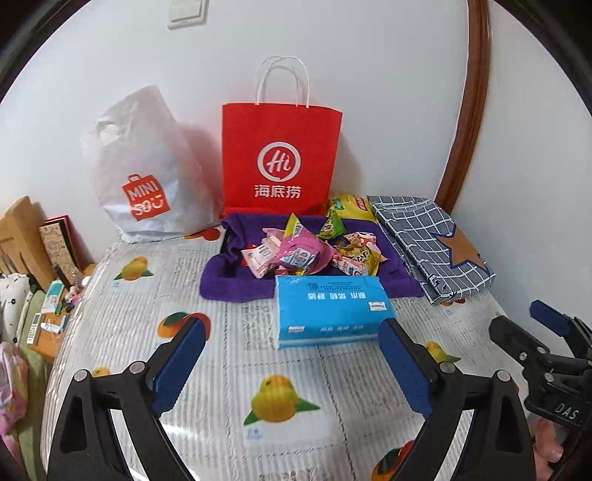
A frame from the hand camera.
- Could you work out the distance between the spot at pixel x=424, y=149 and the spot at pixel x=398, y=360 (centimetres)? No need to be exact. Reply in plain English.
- The segment joining the spot at pixel x=424, y=149 and the spot at pixel x=398, y=360 has a length of 69 cm.
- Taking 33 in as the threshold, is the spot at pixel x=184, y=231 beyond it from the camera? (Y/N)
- N
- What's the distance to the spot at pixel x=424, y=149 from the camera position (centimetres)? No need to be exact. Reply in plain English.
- Seen from the camera, the spot at pixel x=424, y=149 lies at a depth of 55 cm.
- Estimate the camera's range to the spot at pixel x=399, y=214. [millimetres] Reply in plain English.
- The depth of the spot at pixel x=399, y=214 is 545 mm.
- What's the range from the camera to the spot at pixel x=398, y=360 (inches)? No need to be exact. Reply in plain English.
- The distance between the lens and the spot at pixel x=398, y=360 is 3 in.
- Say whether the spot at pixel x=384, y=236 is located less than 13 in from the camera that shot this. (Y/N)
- N
